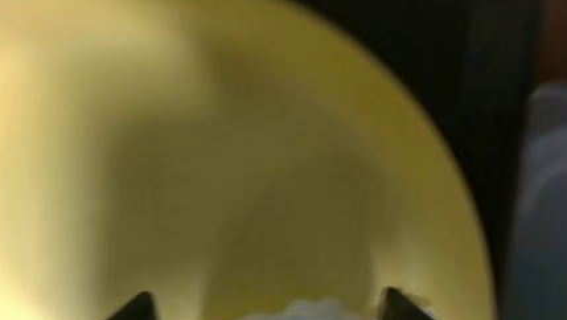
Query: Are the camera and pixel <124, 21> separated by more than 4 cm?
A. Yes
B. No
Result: A
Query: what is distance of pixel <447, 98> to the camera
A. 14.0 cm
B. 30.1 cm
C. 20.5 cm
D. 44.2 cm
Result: A
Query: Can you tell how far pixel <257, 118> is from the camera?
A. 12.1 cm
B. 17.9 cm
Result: A
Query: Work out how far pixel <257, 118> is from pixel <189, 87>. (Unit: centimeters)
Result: 2.0 cm.
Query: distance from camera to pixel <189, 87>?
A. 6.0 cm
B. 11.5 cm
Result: B
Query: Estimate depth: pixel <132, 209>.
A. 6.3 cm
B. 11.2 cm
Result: B
